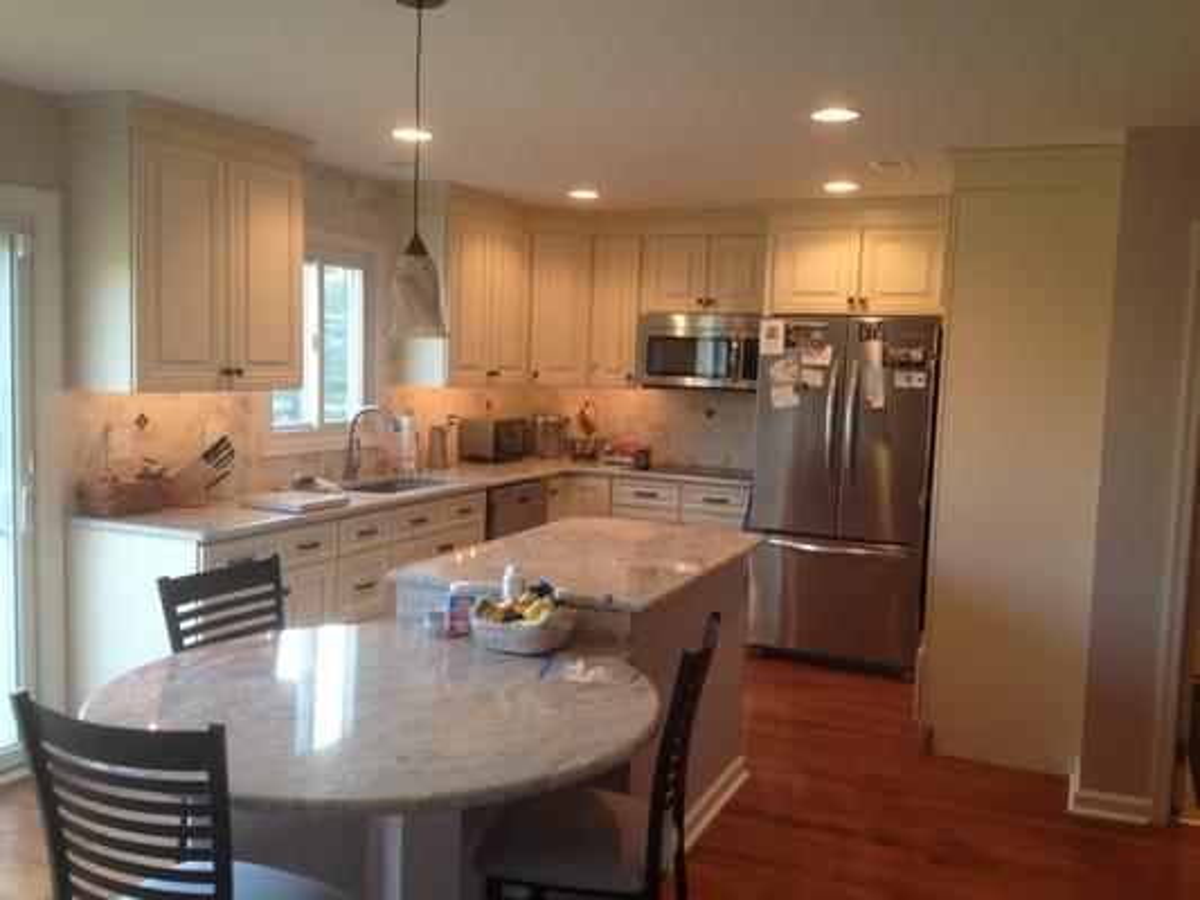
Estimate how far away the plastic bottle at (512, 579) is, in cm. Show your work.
Edge pixels: (514, 563), (511, 600)
Real size ≈ 9.7 cm
Size in pixels = √((514 − 511)² + (600 − 563)²) = 37 px
Focal length ≈ 1050 px
Depth = focal length × real size / size in pixels = 1050 × 9.7 / 37 = 275.3 cm
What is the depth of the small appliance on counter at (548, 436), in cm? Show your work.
Edge pixels: (549, 414), (549, 458)
Real size ≈ 27.5 cm
Size in pixels = 458 − 414 = 44 px
Depth = focal length × real size / size in pixels = 1050 × 27.5 / 44 = 656.2 cm
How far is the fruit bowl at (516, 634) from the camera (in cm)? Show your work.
Edge pixels: (473, 638), (575, 626)
Real size ≈ 25.1 cm
Size in pixels = √((575 − 473)² + (638 − 626)²) = 103 px
Depth = focal length × real size / size in pixels = 1050 × 25.1 / 103 = 255.9 cm
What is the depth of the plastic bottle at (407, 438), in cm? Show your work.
Edge pixels: (407, 411), (407, 474)
Real size ≈ 32.9 cm
Size in pixels = 474 − 411 = 63 px
Depth = focal length × real size / size in pixels = 1050 × 32.9 / 63 = 548.3 cm
